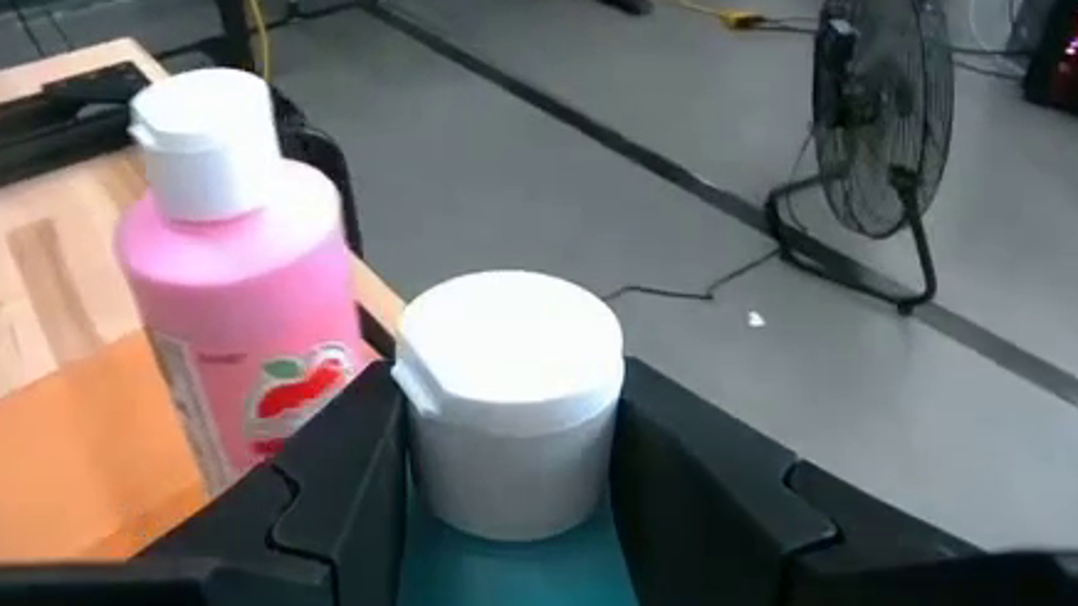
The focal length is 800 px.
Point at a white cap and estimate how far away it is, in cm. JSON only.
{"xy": [206, 112], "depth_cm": 15.9}
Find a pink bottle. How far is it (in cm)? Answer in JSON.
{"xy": [228, 238], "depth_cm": 16.4}
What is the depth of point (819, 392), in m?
1.396
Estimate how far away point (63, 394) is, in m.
0.243
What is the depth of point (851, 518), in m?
0.063
